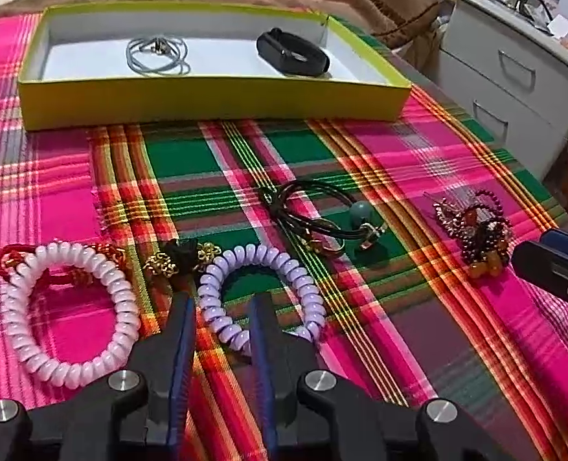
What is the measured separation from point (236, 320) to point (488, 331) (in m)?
0.13

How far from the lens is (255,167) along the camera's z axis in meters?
0.23

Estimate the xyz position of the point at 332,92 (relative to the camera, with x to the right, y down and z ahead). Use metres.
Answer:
(0.036, -0.095, 0.264)

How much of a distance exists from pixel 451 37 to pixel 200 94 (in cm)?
84.2

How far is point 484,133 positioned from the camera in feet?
1.15

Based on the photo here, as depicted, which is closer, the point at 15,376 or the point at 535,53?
the point at 15,376

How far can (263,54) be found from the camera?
322mm

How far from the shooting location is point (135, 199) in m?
0.19

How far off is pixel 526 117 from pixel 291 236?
83.9 cm

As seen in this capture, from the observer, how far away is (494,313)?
0.20 metres

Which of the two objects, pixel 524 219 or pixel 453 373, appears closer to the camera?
pixel 453 373

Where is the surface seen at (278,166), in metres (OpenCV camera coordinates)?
(-0.003, -0.037, 0.230)

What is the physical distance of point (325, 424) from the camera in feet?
0.24

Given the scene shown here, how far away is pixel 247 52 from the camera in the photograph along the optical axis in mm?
329

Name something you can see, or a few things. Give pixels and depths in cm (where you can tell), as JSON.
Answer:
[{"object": "beaded bracelet", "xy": [474, 223]}, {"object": "silver chain", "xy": [158, 53]}, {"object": "black cord bracelet", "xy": [322, 216]}, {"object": "yellow tray", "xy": [212, 106], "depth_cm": 23.7}, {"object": "black band", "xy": [293, 53]}, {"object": "pink coil bracelet", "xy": [66, 318]}]

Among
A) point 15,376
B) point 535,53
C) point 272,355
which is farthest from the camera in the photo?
point 535,53

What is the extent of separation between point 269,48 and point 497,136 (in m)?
0.74

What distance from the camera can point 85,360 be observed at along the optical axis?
12.7cm
